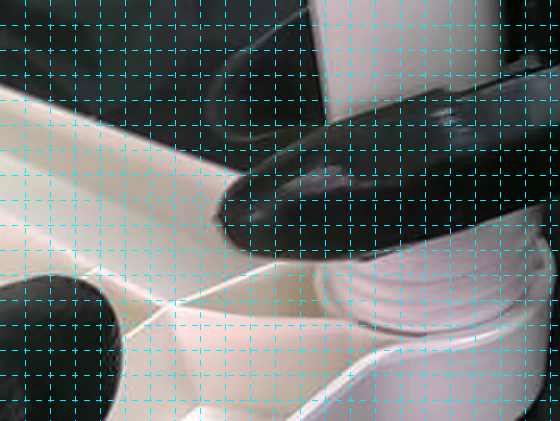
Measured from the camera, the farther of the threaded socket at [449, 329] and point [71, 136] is point [71, 136].
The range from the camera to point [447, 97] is one hundred forty-nine millimetres.
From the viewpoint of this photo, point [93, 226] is two hundred ninety-four millimetres away.
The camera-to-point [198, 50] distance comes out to three hundred seventy-eight millimetres.
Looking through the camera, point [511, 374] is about one hundred eighty-six millimetres away.
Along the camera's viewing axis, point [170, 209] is two hundred eighty-one millimetres out.
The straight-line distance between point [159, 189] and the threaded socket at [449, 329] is one hundred twenty-five millimetres.
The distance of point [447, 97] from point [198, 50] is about two hundred forty-three millimetres.
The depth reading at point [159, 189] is two hundred eighty millimetres.
